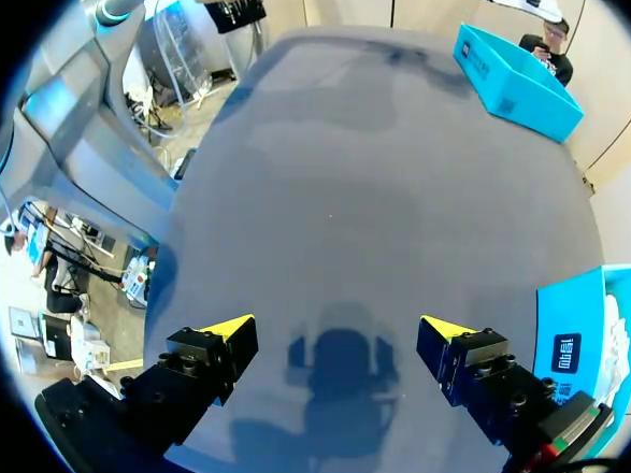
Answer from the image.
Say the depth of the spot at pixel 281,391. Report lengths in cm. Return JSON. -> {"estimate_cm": 24}
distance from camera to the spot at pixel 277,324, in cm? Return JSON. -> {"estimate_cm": 27}
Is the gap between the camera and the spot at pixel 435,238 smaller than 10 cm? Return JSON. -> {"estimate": false}
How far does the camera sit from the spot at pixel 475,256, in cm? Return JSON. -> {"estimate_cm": 26}
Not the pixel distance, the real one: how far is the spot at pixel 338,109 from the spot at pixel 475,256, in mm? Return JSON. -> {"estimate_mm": 361}
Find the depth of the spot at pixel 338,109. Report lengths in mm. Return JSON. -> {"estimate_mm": 394}
